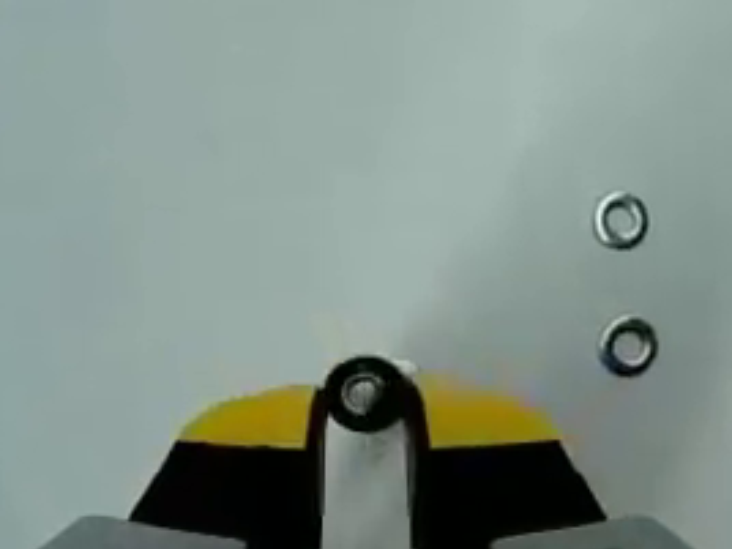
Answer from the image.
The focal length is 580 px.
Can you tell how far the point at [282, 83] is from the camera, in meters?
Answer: 0.216 meters
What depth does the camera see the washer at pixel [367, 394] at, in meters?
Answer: 0.130 meters
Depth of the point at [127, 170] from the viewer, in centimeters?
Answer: 22.1 centimeters
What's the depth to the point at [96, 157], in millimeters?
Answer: 225 millimeters
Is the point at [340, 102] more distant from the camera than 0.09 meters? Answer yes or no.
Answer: yes
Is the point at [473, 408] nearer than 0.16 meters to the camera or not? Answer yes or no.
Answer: yes
